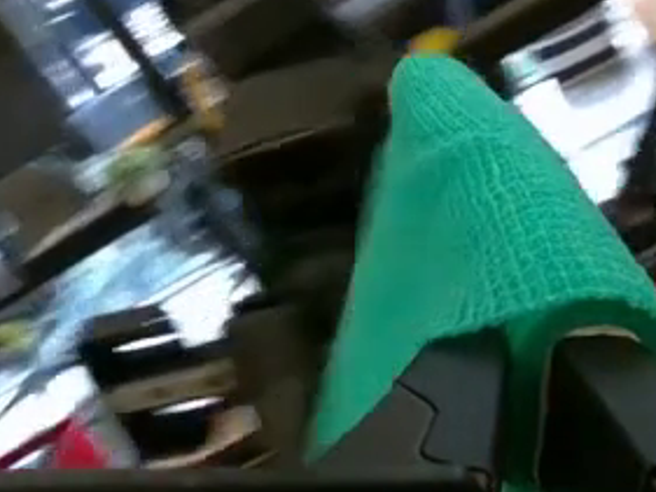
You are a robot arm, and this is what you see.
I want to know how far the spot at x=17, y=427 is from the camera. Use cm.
That's 358cm.

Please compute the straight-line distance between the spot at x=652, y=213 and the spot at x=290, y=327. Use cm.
Straight line: 58cm.

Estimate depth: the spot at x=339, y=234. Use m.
The spot at x=339, y=234 sits about 0.26m away.

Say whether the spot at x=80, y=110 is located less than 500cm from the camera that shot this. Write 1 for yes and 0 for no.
1

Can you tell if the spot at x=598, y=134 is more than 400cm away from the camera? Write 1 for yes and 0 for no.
0

